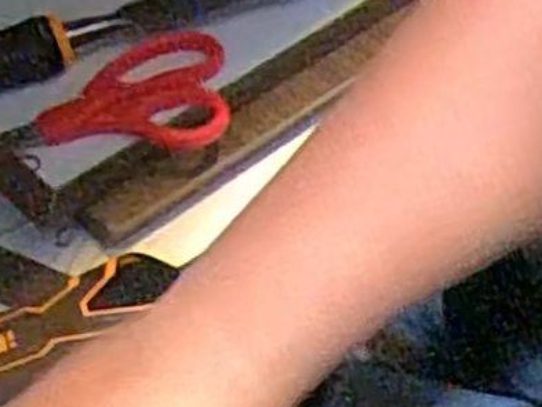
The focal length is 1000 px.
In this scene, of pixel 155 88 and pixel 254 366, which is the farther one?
pixel 155 88

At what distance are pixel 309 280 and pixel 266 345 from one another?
0.02 m

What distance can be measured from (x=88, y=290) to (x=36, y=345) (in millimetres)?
33

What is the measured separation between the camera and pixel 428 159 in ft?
0.91

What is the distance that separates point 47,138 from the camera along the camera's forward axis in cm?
47.6

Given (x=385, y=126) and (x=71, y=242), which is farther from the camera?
(x=71, y=242)

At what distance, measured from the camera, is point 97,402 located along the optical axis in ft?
0.94

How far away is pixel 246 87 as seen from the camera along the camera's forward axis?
507 mm

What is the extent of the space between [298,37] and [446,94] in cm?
25.8

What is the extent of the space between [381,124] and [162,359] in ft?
0.30

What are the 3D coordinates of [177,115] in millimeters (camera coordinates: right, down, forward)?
(-45, -42, 486)

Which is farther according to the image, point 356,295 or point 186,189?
point 186,189

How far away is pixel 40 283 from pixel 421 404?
7.72 inches

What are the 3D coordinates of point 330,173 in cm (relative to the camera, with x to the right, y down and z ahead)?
(1.7, -0.9, 28.9)

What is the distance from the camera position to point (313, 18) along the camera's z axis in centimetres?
54.8

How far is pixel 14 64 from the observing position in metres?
0.49

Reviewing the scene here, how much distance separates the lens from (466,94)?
0.28 m

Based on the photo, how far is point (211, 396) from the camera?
27.7 centimetres

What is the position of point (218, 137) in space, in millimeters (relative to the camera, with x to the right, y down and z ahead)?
(-25, -32, 484)

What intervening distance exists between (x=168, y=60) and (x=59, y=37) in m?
0.05

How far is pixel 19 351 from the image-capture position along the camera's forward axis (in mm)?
418
